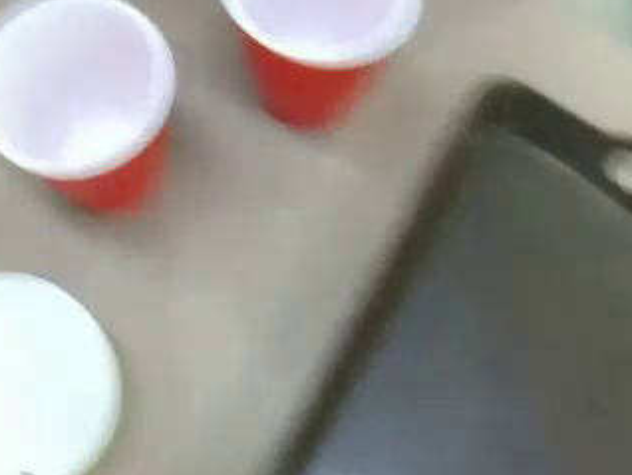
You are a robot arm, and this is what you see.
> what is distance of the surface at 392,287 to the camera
~16.5 inches
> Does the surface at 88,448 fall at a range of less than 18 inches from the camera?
Yes
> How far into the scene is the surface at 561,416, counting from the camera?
~16.0 inches
